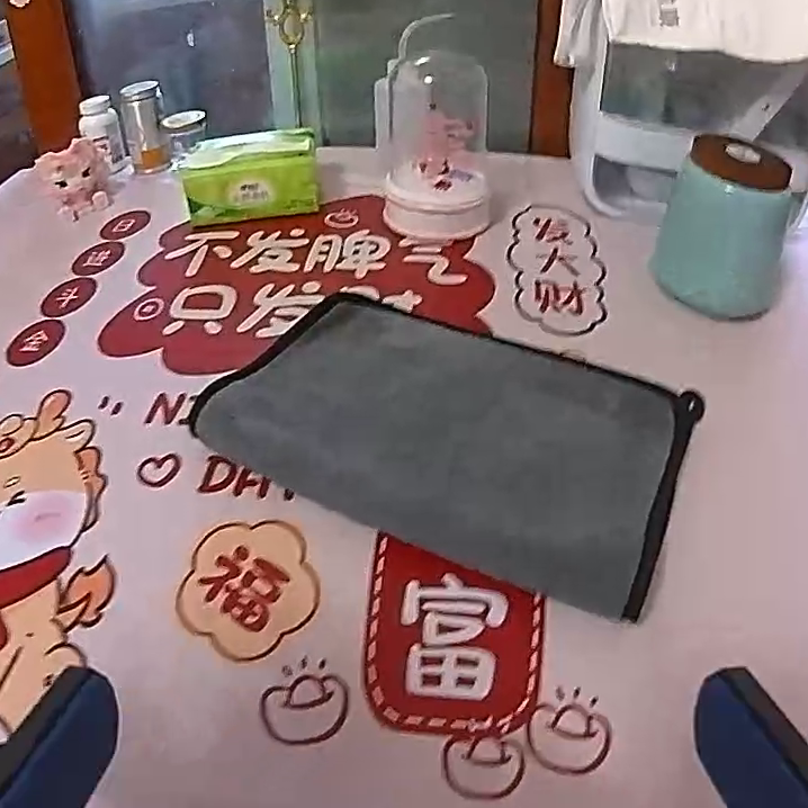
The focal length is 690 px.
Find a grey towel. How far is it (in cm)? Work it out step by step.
Location: (524, 465)
Edges: (228, 376), (668, 509)
Apparent span = sqrt((668 - 228)^2 + (509 - 376)^2) = 460 px
Physical span ≈ 30.0 cm
Distance = focal length * physical span / apparent span = 690 * 30.0 / 460 = 45.0 cm
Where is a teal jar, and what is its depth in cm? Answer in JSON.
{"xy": [718, 257], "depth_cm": 50.5}
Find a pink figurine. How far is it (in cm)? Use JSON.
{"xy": [74, 176], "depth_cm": 66.7}
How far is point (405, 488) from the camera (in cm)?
40.2
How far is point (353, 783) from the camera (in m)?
0.31
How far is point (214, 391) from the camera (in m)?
0.44
